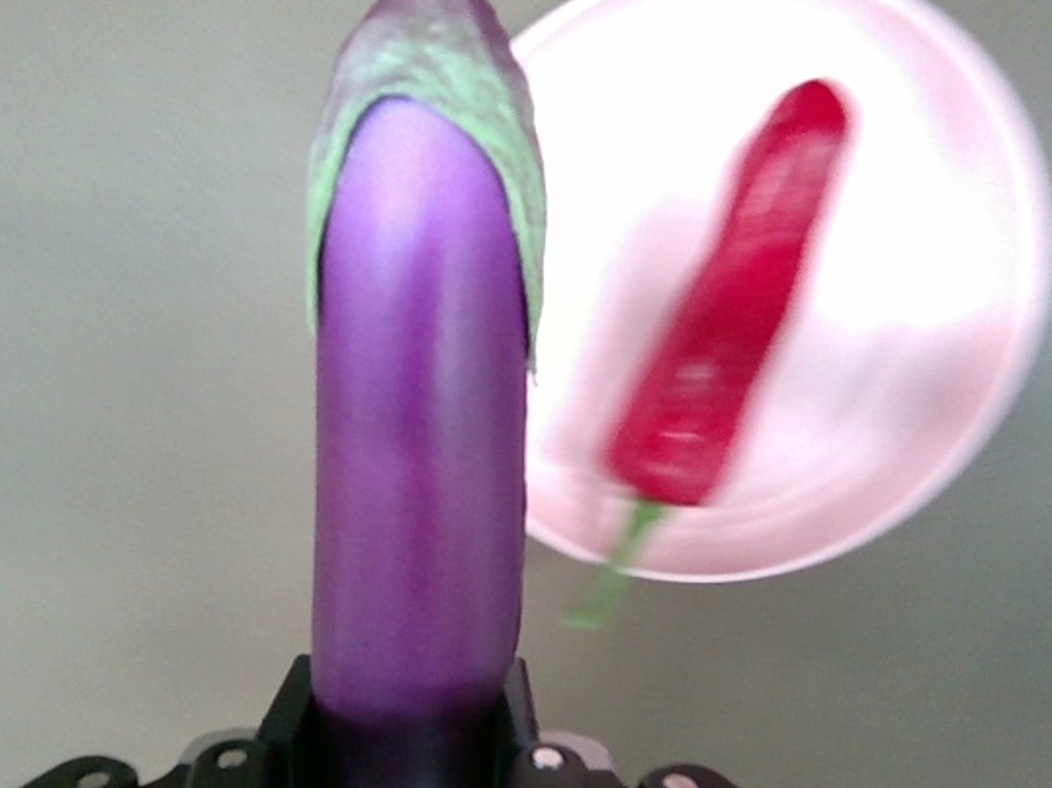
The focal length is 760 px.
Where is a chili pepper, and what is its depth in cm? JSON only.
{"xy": [677, 429], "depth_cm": 23.8}
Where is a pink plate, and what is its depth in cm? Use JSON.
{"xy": [900, 360], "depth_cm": 25.7}
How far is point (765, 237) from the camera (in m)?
0.23
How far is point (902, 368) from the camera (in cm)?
25.7
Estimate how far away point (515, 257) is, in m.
0.11
